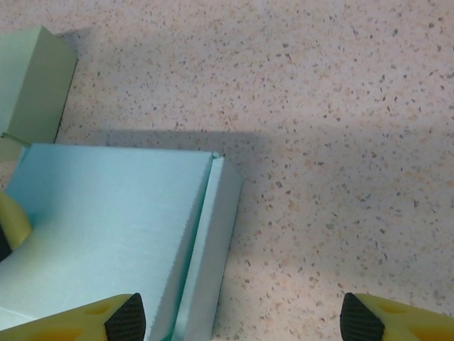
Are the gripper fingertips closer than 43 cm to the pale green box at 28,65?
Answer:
Yes.
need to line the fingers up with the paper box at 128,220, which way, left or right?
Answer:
left
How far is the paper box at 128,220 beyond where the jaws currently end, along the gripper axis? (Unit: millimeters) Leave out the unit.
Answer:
71
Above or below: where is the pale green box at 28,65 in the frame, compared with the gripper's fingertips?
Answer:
Above.
